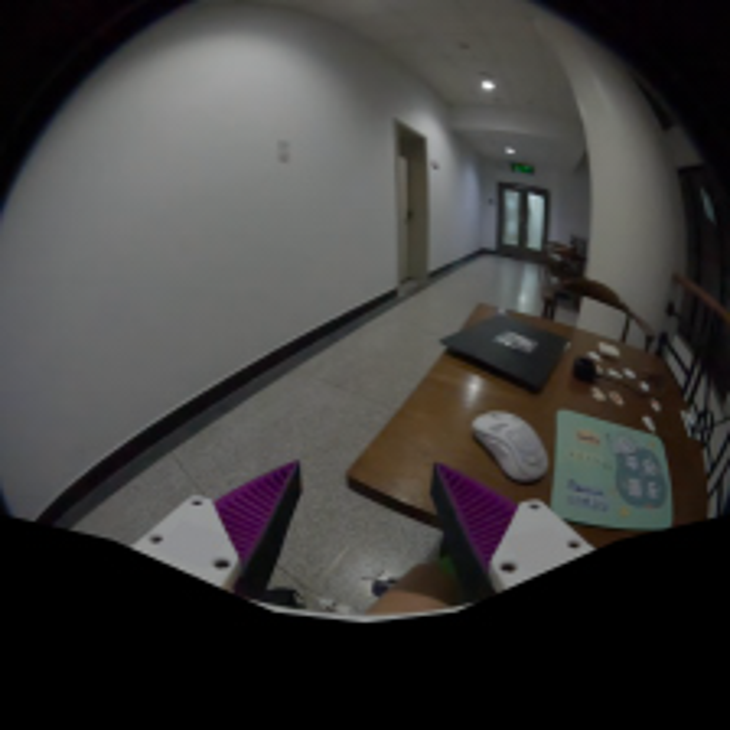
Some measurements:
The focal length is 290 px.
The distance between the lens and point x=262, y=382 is 6.1 feet.
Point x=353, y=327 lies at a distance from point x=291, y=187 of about 4.5 feet.
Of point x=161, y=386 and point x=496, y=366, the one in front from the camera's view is point x=496, y=366.
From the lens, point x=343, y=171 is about 6.4 feet away.
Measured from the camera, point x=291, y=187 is 5.3 feet away.
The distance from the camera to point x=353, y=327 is 8.6 feet.
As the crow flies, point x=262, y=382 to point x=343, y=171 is 5.9 feet.
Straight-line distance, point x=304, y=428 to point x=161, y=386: 2.9 feet.
